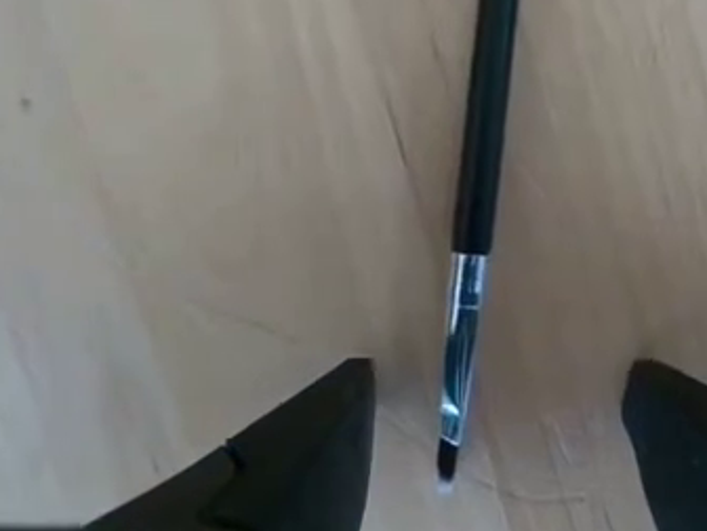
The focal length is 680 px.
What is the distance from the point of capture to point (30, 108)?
0.112 meters

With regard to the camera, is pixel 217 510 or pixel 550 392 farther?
pixel 550 392

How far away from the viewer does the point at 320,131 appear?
4.11 inches

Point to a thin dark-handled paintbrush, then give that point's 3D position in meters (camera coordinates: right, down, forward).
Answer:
(482, 150), at (0.019, -0.017, 0.099)

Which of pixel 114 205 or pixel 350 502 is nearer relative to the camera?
pixel 350 502

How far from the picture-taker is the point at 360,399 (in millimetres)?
91

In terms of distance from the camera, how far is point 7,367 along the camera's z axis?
0.398 ft

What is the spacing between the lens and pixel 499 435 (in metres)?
0.108

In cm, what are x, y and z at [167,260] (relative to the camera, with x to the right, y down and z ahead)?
(-2.9, -0.1, 11.3)

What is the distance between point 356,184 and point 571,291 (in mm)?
37

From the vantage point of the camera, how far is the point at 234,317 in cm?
11.2

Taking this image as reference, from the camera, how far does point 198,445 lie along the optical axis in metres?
0.118

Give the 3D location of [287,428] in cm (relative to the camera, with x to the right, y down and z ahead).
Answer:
(-0.7, 1.9, 8.0)

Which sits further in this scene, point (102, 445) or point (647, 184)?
point (102, 445)

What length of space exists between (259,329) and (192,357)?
1.2cm

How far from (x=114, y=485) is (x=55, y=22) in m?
0.075

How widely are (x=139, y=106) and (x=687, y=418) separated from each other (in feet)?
0.295

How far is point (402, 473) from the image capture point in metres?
0.112
